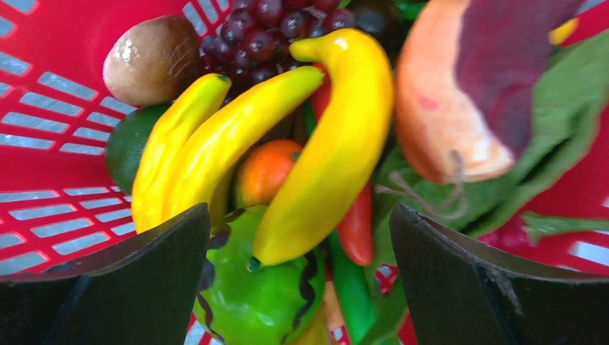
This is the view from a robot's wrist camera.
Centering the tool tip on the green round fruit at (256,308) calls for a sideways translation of 2.0 cm left.
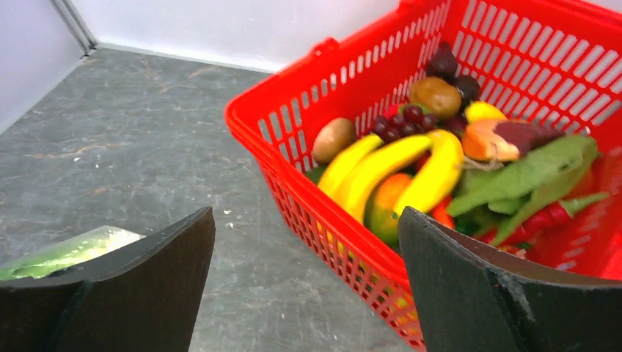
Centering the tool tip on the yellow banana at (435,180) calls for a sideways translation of 13.2 cm right.
